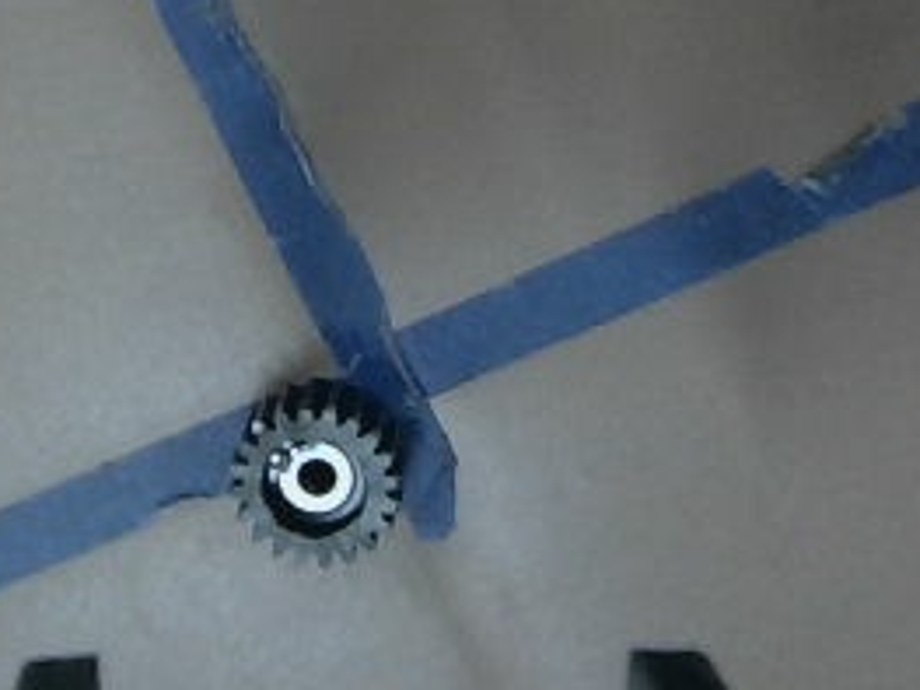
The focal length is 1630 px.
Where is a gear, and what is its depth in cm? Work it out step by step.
Pixel: (316, 481)
Edges: (300, 553), (339, 382)
Apparent size = √((339 − 300)² + (553 − 382)²) = 175 px
True size ≈ 2.3 cm
Depth = focal length × true size / apparent size = 1630 × 2.3 / 175 = 21.4 cm
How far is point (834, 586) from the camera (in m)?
0.208
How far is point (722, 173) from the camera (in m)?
0.200
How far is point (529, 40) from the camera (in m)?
0.200
